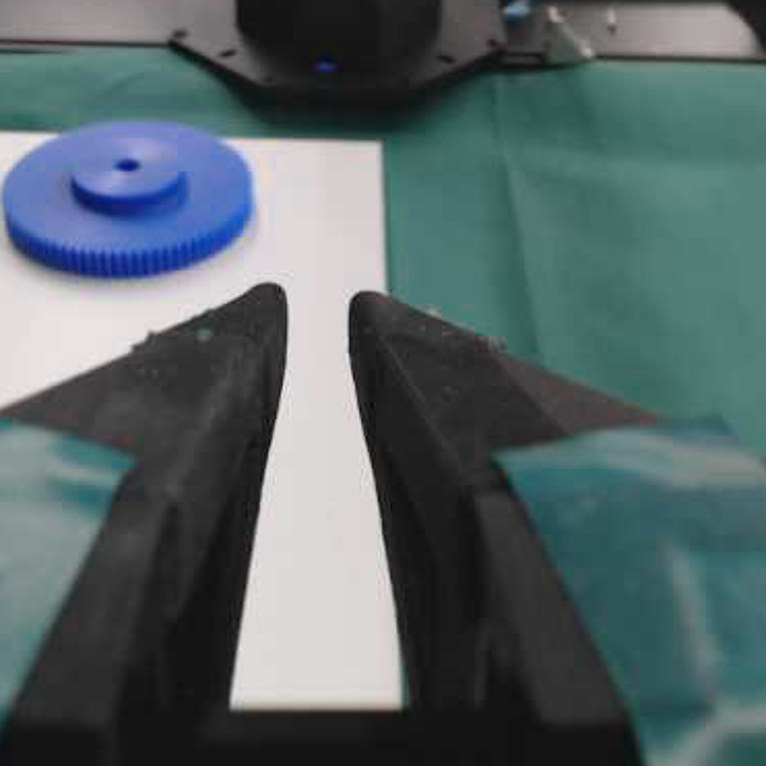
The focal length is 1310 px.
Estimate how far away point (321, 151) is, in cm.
71.5
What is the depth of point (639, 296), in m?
0.598
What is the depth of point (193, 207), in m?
0.625
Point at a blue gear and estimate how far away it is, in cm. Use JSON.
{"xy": [118, 199], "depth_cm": 61.5}
